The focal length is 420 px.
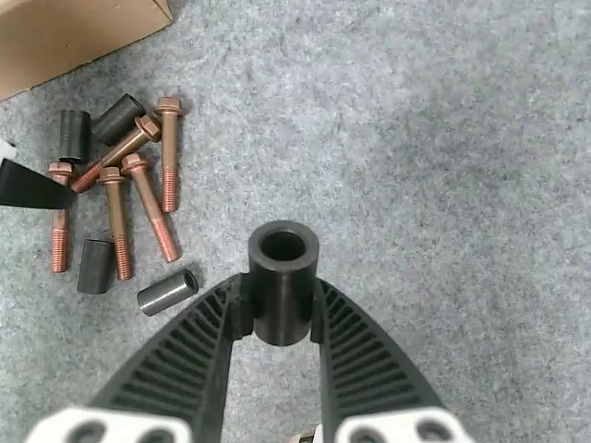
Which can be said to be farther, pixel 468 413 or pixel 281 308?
pixel 468 413

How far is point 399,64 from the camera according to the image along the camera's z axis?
0.268m

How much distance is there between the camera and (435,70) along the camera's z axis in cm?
26.4

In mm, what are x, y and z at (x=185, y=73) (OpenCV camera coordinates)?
(-82, -102, 288)

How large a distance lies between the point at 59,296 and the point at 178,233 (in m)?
0.094

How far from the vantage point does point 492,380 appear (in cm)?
24.4

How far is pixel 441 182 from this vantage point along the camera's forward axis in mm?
258

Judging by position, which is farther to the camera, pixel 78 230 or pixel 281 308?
pixel 78 230

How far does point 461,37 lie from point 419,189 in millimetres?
100

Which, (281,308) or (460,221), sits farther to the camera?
(460,221)

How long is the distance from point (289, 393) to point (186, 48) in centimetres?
24.0

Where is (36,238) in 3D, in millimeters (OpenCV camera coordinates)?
(-186, 12, 291)

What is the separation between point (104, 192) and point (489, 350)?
267 mm

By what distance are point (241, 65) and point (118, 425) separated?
9.98 inches

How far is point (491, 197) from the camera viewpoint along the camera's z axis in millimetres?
253

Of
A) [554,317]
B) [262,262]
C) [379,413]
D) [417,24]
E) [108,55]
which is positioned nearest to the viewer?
[379,413]

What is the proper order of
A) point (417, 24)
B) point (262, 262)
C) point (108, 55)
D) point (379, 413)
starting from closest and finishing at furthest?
point (379, 413) < point (262, 262) < point (417, 24) < point (108, 55)

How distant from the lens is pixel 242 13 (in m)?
0.286

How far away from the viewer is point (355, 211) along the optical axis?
26.4cm

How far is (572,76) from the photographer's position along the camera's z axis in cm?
25.3

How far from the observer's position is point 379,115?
267 millimetres

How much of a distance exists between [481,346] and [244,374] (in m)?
0.145

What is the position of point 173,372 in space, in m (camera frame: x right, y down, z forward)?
(-0.028, 0.032, 0.088)
